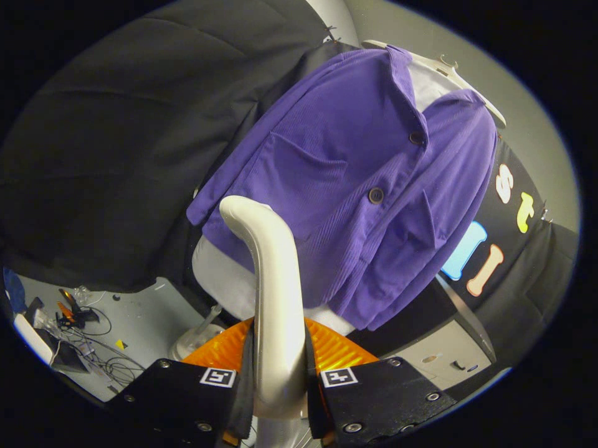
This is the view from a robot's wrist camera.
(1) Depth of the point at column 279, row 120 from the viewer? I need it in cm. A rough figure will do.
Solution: Around 28 cm.
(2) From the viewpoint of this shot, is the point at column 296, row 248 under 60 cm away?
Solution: yes
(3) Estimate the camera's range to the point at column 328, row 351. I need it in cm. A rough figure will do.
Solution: About 9 cm.
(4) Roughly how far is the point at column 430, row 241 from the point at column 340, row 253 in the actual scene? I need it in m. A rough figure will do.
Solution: Approximately 0.13 m.
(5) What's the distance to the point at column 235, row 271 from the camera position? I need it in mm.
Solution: I'd estimate 305 mm.
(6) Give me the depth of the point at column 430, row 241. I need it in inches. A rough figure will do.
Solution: It's about 9 in away.
